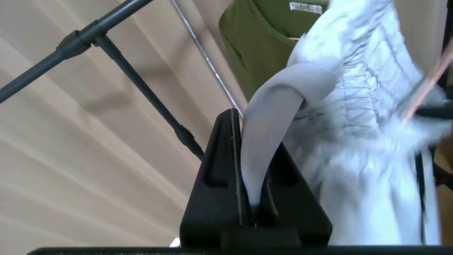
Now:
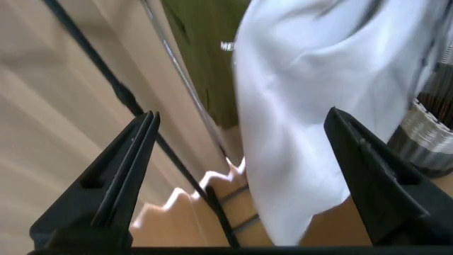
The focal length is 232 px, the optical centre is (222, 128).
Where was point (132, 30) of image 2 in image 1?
[188, 69]
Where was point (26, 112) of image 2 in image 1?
[104, 146]
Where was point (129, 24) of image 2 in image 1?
[186, 64]
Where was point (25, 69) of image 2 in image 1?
[103, 111]
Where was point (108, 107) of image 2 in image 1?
[169, 137]
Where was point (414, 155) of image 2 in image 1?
out of view
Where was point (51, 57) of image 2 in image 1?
[122, 100]
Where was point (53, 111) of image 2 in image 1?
[124, 144]
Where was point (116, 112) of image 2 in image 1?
[175, 141]
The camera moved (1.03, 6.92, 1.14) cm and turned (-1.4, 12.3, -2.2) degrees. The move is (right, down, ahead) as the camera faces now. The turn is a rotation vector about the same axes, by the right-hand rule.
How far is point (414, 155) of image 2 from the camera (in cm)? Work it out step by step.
Same point in image 1: out of view, so can't triangulate
Depth by eye ≈ 85.4 cm
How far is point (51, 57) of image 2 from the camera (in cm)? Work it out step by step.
Same point in image 1: (122, 100)
Lens distortion: small
Without the rotation = (122, 100) rotated by (1.4, -12.3, 2.2) degrees = (57, 85)
Disparity in y = 85 - 57 = 28 px
Pixels from centre = 85 - 128 = -43 px
Depth = (focal length · move down - pixels from centre · move ahead) / disparity = (232 · 6.92 - (-43) · 1.14) / 28 = (1605.44 - (-49.02)) / 28 = 1654.46 / 28 = 59.1 cm
